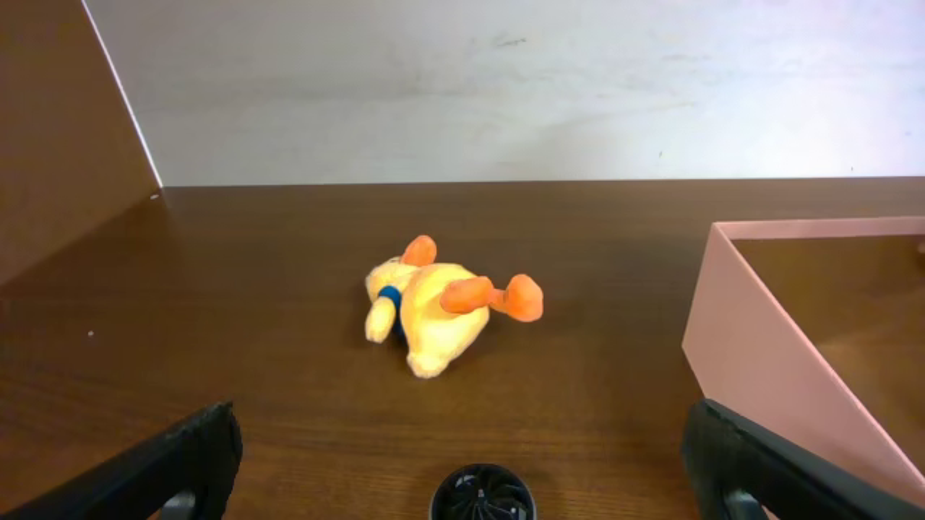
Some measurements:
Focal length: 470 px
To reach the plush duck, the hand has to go left.
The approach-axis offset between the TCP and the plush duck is 204 mm.
